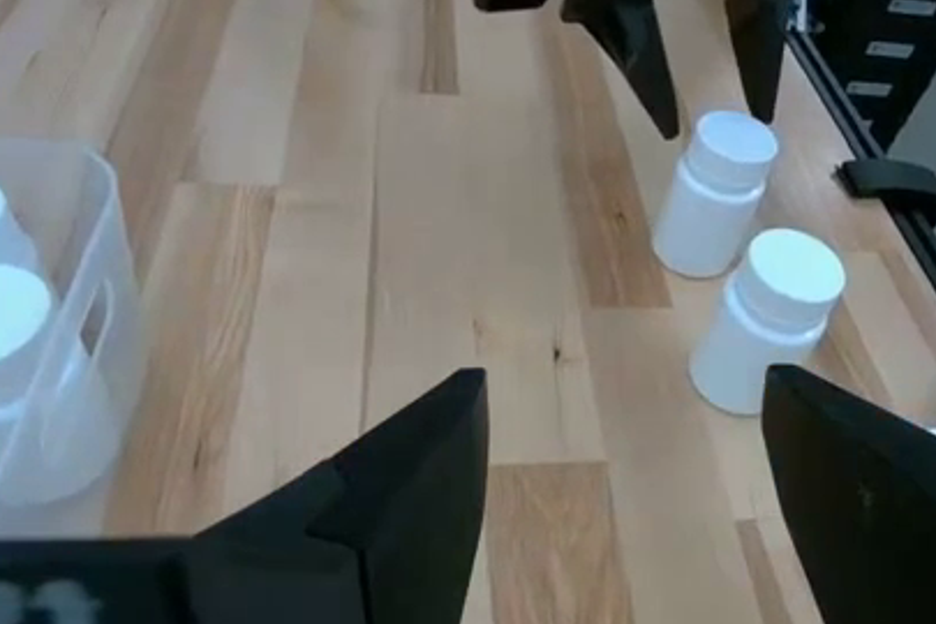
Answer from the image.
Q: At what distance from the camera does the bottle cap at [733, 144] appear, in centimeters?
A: Somewhere near 31.2 cm.
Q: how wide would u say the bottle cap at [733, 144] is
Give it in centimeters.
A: I'd put it at 3.2 cm.
